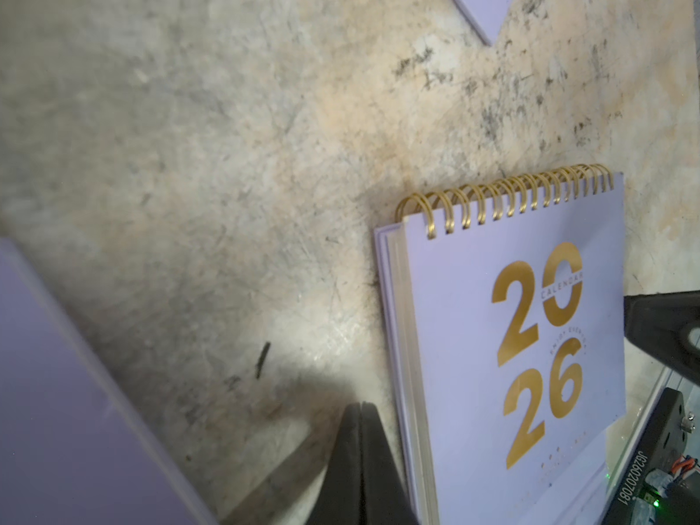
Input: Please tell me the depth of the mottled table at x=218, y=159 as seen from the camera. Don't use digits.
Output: Seven centimetres.
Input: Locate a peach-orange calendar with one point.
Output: Not visible.
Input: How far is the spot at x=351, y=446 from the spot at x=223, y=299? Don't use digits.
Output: Five centimetres.
